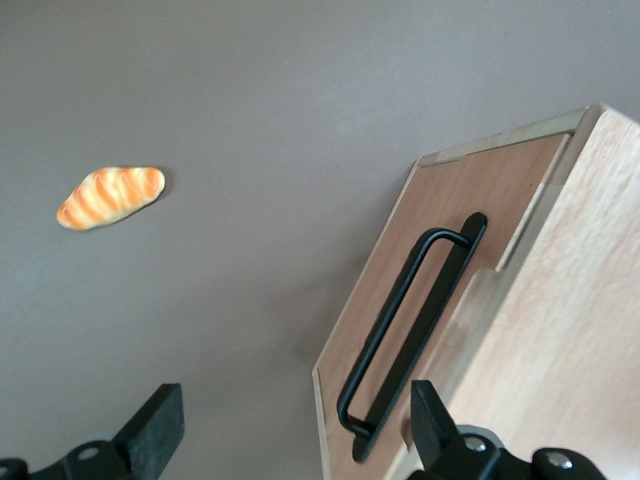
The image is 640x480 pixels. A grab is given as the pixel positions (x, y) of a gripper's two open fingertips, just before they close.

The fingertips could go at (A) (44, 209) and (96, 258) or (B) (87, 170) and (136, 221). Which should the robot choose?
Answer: B

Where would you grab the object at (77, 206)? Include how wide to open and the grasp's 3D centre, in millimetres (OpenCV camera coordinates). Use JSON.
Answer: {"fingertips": [[93, 165], [131, 223]], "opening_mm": 84, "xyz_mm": [-266, -65, 489]}

